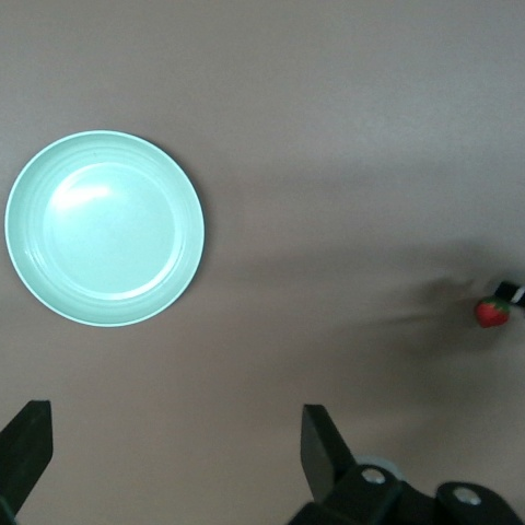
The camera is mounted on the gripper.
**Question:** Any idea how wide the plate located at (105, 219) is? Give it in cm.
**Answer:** 19.9 cm.

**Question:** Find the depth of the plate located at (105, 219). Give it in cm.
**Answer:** 44.3 cm.

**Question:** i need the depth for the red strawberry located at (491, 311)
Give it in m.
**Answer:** 0.484 m.

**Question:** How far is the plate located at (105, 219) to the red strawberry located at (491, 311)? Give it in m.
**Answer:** 0.447 m.

